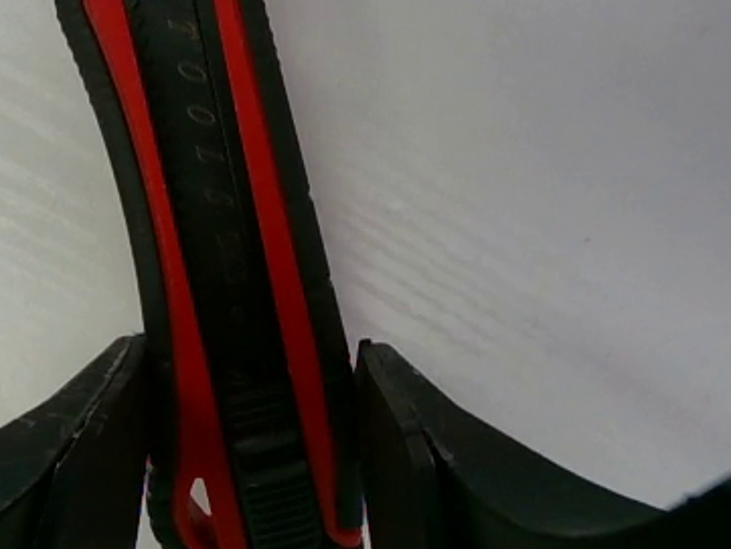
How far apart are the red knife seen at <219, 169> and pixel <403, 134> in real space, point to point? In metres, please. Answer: 0.052 m
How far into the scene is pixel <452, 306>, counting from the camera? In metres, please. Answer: 0.174 m
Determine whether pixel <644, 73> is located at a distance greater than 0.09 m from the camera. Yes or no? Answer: yes
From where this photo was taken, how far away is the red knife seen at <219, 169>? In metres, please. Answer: 0.124 m
